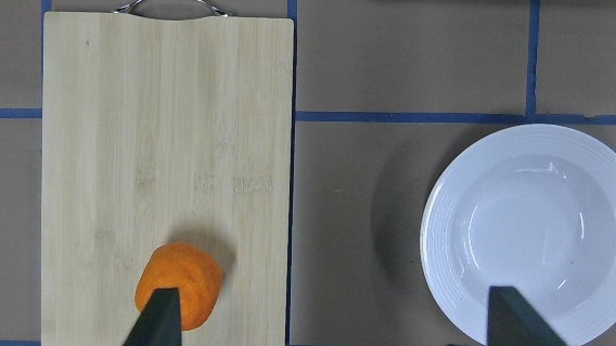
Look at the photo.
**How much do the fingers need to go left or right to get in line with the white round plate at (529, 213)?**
Something like 9.0 inches to the right.

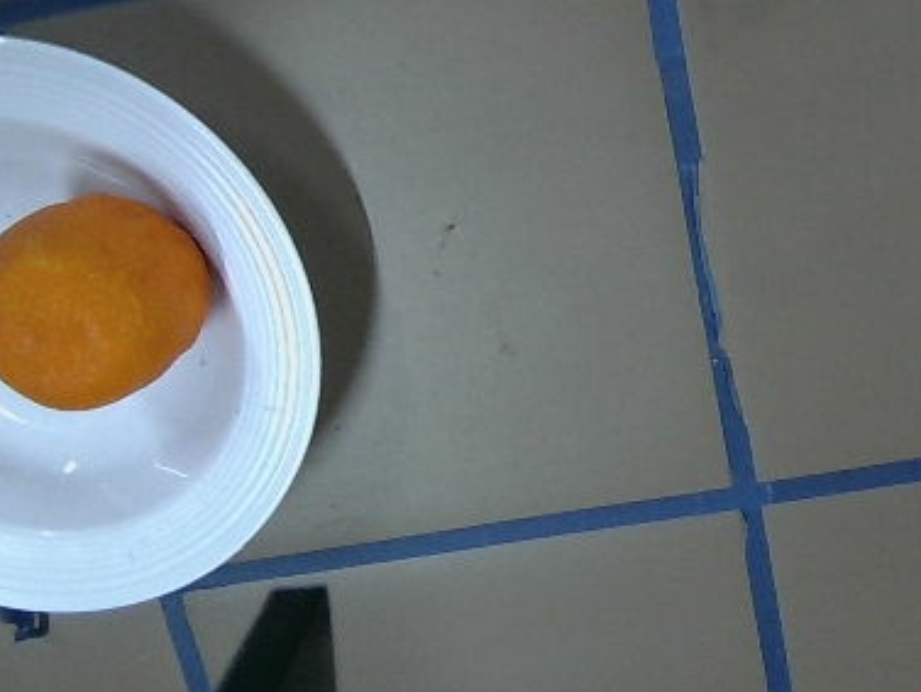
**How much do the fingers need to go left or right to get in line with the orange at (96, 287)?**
Something like 6.8 inches to the left.

